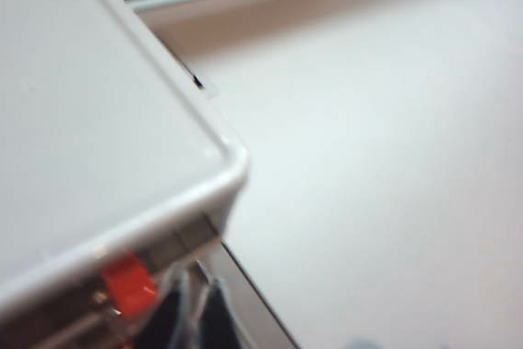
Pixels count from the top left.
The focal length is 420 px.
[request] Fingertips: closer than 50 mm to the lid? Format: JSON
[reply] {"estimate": false}
